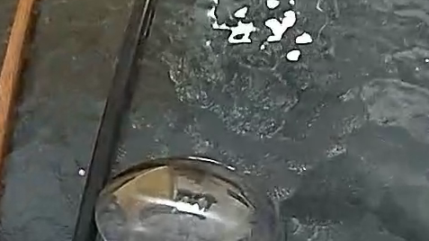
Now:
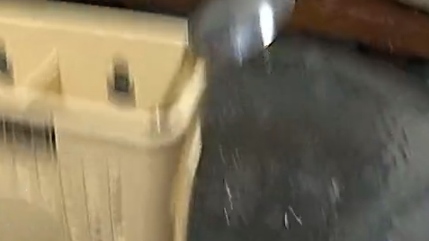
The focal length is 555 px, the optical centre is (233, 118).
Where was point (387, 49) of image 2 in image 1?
out of view
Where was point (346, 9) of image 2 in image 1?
out of view
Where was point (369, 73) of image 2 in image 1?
out of view
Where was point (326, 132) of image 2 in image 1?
out of view
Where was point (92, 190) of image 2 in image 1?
out of view
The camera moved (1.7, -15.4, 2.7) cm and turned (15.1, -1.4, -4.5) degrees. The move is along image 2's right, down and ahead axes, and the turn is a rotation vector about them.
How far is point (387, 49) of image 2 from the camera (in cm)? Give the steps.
Same point in image 1: out of view, so can't triangulate
Depth by eye ≈ 70.7 cm
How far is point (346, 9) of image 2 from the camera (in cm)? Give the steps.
Same point in image 1: out of view, so can't triangulate
Depth by eye ≈ 69.7 cm
